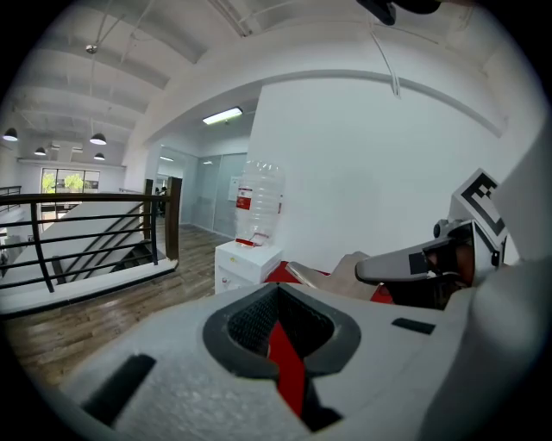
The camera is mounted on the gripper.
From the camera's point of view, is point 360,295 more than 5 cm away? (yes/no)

Yes

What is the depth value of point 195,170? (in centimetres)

392.2 cm

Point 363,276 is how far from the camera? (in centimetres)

12.4 cm

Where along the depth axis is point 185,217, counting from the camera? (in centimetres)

394.6 cm

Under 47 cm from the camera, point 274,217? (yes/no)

No

